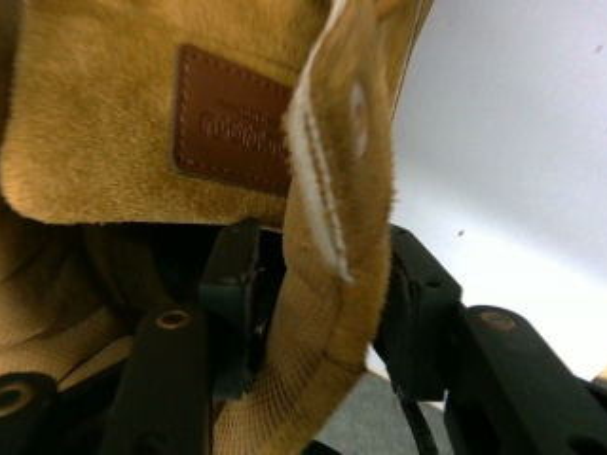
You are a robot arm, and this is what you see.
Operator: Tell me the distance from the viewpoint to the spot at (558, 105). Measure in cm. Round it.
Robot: 19cm.
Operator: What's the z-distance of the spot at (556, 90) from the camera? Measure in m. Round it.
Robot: 0.19m.
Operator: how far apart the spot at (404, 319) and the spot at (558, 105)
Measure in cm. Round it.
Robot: 16cm.
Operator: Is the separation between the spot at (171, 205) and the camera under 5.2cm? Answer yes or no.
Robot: No.
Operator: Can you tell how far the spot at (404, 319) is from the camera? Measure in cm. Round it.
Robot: 8cm.
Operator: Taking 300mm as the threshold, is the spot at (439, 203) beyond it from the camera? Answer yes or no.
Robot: No.
